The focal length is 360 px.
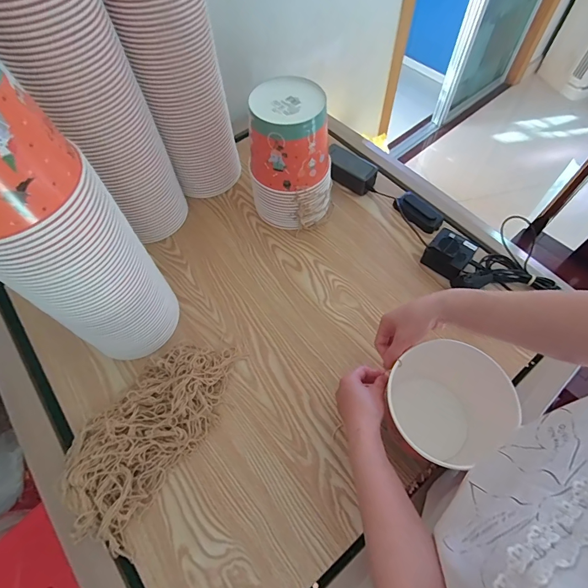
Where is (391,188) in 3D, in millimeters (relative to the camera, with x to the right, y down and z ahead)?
(220, -237, 817)

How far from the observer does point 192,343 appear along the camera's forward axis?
25.68 inches

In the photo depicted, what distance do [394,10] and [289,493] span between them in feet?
4.781

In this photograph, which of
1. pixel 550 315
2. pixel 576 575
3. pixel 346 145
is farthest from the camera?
pixel 346 145

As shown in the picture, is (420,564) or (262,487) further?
(262,487)

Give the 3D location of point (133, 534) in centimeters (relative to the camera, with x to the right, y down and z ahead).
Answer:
(-22.8, 34.1, 51.5)

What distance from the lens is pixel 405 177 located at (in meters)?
0.847

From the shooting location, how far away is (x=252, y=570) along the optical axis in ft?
1.626

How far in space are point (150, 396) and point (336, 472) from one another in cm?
31.2

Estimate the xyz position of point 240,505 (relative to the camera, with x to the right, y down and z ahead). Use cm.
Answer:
(-7.8, 31.1, 53.5)

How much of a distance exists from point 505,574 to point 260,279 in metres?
0.564

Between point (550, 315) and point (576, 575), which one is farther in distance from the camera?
point (550, 315)

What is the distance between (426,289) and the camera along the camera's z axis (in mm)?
702

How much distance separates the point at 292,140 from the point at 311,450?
50.2 centimetres

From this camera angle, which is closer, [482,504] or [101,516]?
[482,504]

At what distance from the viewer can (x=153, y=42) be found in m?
0.569

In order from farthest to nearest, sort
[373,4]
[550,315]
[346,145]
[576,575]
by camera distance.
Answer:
[373,4] > [346,145] > [550,315] > [576,575]

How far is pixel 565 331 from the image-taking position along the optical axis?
396 mm

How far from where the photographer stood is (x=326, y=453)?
0.565 m

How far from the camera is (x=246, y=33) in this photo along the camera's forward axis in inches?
47.71

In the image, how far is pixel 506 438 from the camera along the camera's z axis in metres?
0.551

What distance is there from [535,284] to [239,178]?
0.652 metres

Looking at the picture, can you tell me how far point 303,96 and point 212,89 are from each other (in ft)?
0.592
